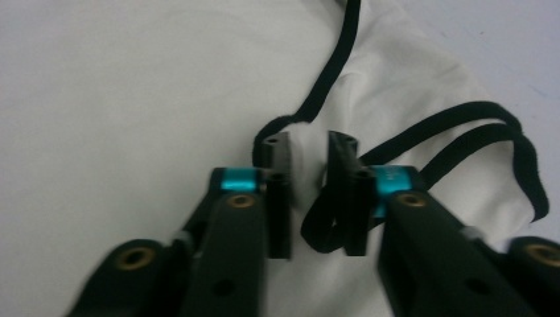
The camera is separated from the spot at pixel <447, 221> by 65 millimetres.
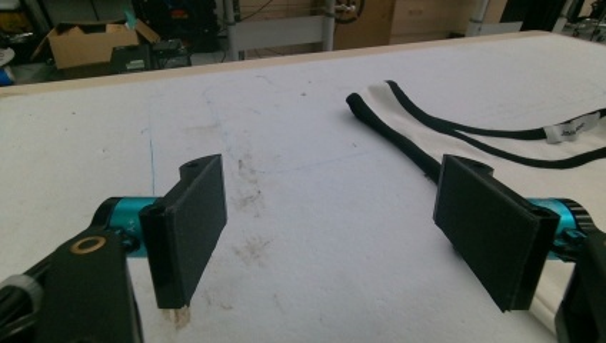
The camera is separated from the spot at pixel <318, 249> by 161 millimetres.
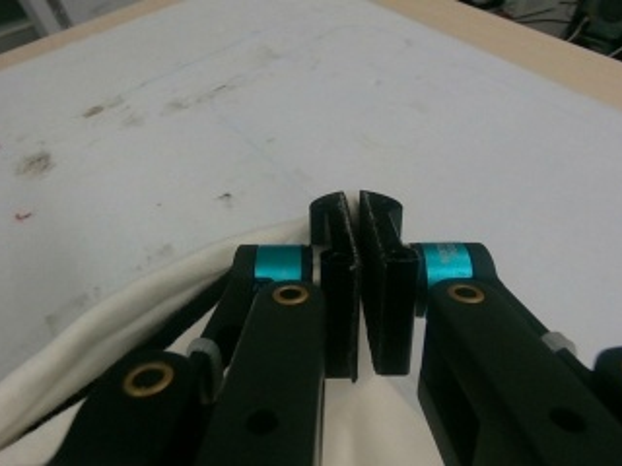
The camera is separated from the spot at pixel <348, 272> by 85 millimetres.
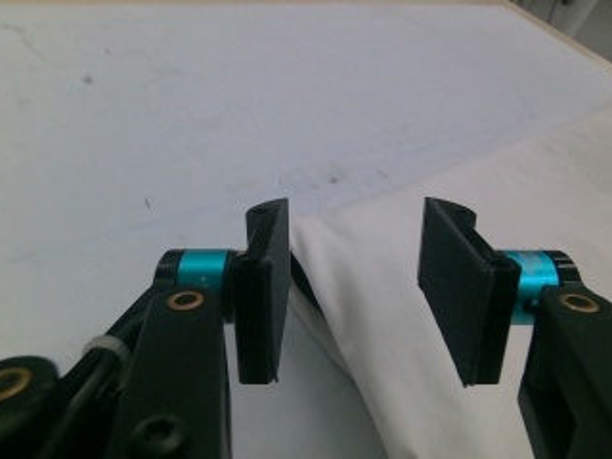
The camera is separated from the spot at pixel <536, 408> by 72 millimetres.
